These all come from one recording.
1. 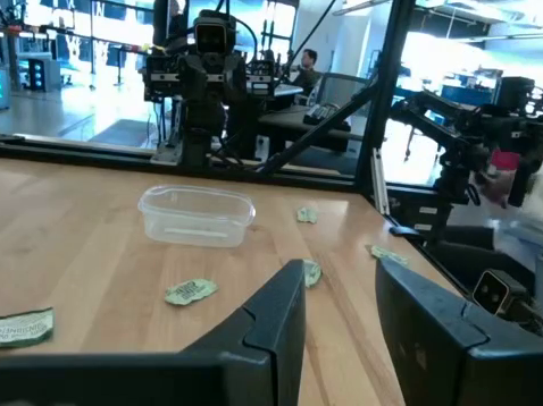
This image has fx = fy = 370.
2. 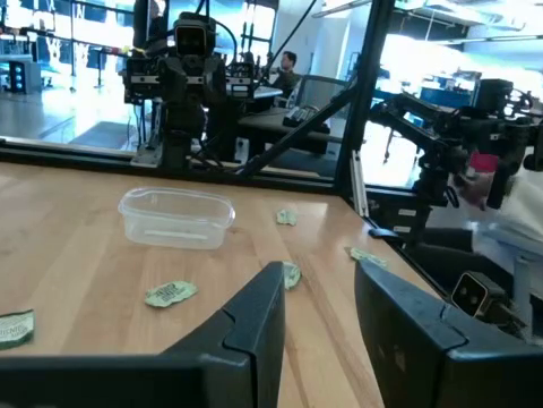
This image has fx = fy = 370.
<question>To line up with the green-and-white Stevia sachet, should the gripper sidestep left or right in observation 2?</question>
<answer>left</answer>
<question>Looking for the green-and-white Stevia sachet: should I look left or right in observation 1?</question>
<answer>left</answer>
